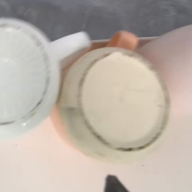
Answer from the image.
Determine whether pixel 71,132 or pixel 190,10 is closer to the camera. The nearer one is pixel 71,132.
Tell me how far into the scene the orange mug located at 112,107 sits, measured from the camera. It's about 6.7 inches away.
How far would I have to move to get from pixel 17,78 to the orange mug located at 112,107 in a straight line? Close to 2.9 inches.
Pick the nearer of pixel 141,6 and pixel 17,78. Pixel 17,78 is in front.
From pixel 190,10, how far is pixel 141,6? That's roughly 2.6 inches.
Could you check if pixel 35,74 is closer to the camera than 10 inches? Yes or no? Yes.
